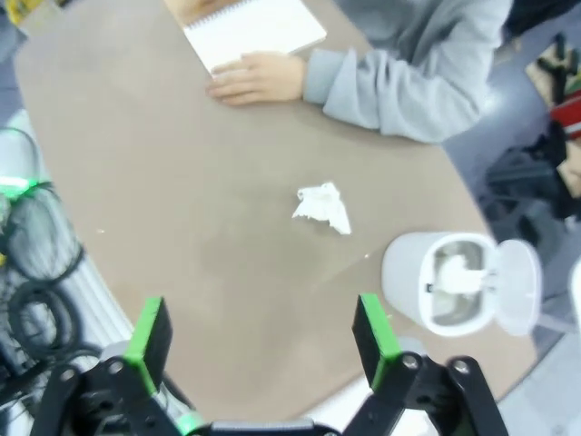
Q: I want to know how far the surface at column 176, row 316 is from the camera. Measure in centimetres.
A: approximately 48.3 centimetres
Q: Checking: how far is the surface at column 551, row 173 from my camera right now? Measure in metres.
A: approximately 1.058 metres
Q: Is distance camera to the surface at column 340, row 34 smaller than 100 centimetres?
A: yes
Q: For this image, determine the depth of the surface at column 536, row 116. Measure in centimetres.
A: approximately 154.4 centimetres
